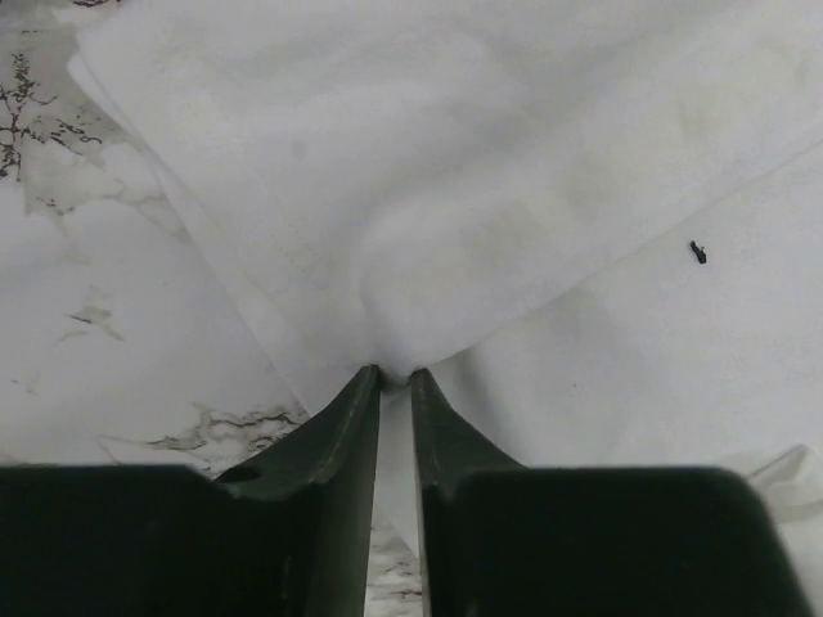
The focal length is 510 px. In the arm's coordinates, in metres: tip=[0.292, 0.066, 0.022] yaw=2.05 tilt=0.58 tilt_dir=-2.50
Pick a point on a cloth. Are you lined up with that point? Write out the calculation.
Cloth: pixel (418, 183)
Where the gripper would land: (397, 366)
Error right in the image ≈ 0.007 m
Error up in the image ≈ 0.055 m
Image right, in the arm's axes = (cos(yaw), sin(yaw)) = (cos(2.05), sin(2.05)) = (-0.461, 0.887)
Image up, in the arm's axes = (-sin(yaw), cos(yaw)) = (-0.887, -0.461)
Move = error right × image right + error up × image up = 0.007 × (-0.461, 0.887) + 0.055 × (-0.887, -0.461) = (-0.052, -0.019) m
Goal = tip + move = (0.292, 0.066) + (-0.052, -0.019) = (0.240, 0.047) m
Length of the move = √((-0.052)² + (-0.019)²) = 0.055 m
Lined up (within 0.02 m)? 0.055 ≥ 0.02, so no
